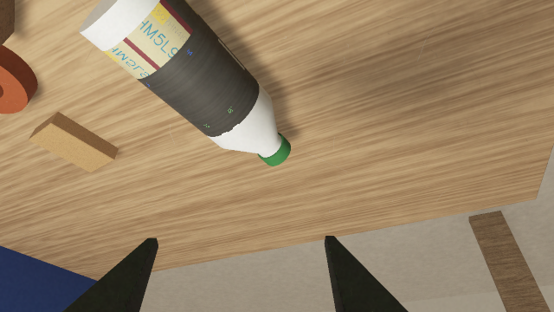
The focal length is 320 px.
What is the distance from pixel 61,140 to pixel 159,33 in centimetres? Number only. 20.1
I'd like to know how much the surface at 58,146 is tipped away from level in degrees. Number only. 0
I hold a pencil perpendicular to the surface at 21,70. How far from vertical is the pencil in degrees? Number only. 90
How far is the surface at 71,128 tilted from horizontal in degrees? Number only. 89
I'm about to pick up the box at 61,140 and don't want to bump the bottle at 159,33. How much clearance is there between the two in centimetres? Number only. 13.0
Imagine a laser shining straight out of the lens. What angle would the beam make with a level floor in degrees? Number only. 39
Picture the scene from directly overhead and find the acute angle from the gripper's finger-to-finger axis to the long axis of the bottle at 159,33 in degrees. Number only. 55
